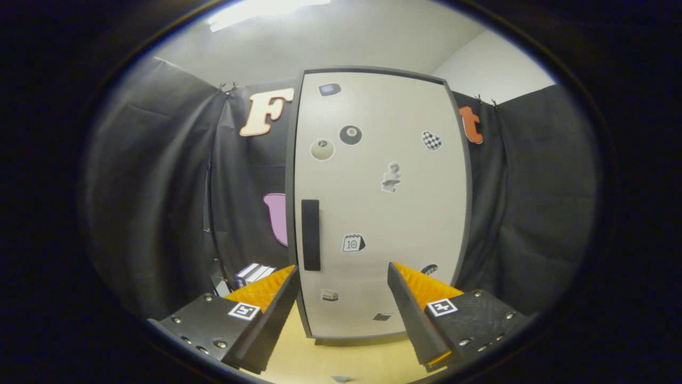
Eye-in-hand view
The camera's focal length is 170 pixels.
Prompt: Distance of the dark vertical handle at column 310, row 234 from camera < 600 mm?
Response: Yes

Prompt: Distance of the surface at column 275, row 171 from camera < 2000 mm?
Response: Yes

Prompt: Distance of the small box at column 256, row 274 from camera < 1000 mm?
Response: Yes

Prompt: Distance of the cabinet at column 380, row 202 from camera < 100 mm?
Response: No

